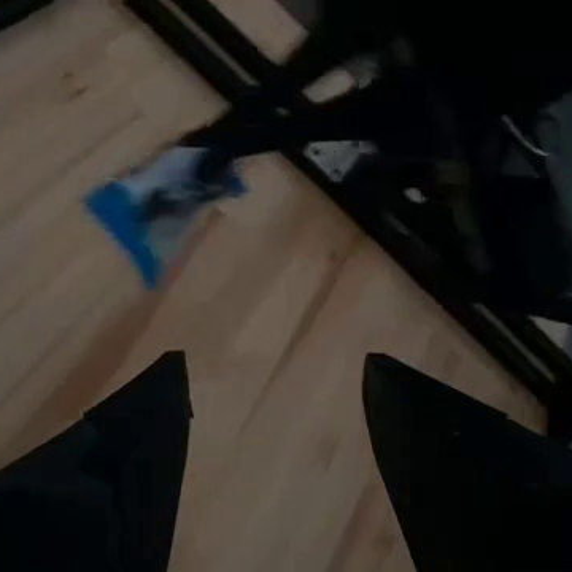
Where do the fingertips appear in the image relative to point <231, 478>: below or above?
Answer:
above
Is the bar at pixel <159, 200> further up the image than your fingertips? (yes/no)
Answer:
yes
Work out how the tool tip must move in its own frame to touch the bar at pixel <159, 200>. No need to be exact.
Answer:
left 3 centimeters, up 3 centimeters and forward 5 centimeters
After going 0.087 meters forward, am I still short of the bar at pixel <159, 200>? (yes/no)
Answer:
no
